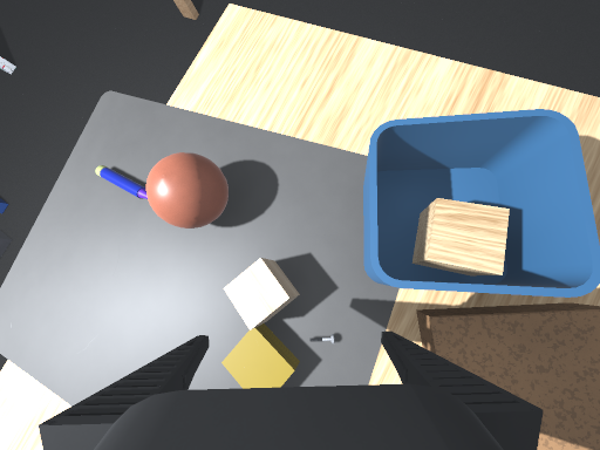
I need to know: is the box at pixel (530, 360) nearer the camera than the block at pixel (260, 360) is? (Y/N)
Y
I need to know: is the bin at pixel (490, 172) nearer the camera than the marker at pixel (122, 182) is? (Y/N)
Y
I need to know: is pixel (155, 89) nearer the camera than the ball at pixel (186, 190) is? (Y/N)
N
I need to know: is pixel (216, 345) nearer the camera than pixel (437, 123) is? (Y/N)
N
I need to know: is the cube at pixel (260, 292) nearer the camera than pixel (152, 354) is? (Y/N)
Y
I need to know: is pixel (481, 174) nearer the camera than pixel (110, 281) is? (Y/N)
Y
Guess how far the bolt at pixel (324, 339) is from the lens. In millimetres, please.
203 millimeters
